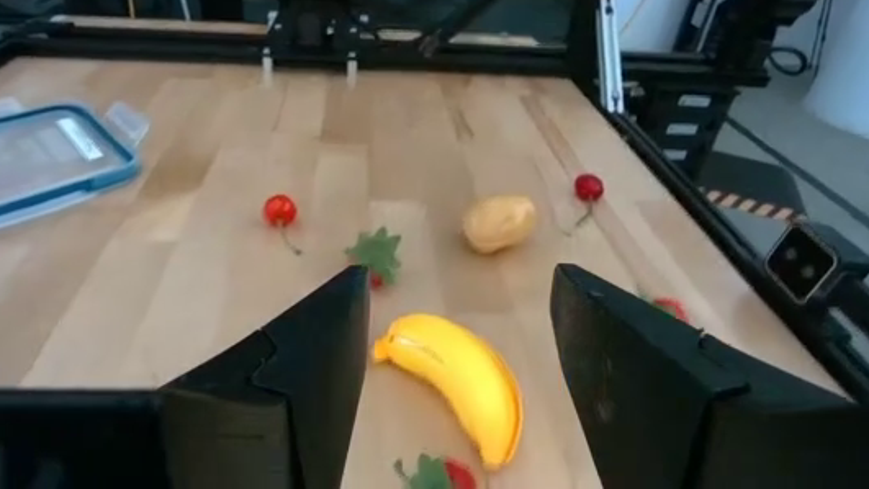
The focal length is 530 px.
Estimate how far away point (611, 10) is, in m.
0.667
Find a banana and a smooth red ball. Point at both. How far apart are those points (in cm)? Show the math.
Banana: at (431, 347), depth ≈ 28.3 cm
Smooth red ball: at (588, 183), depth ≈ 46.7 cm
Difference in the image plane ≈ 17.4 cm
Depth difference = 46.7 − 28.3 = 18.4 cm
Total distance = √(difference in the image plane² + depth difference²) = √(17.4² + 18.4²) = 25.3 cm
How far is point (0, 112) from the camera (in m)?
0.511
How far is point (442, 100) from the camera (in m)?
0.639
